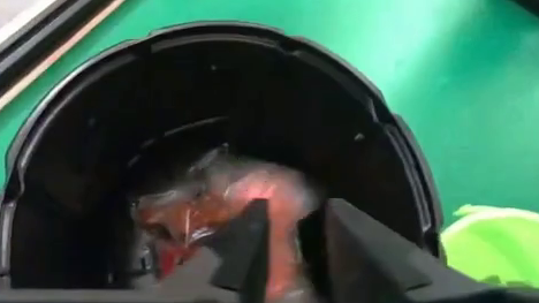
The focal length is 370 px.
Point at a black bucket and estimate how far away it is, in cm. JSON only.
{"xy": [200, 86], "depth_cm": 20.8}
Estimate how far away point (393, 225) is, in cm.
18.5
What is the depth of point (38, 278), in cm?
14.2
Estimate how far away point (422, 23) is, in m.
0.40
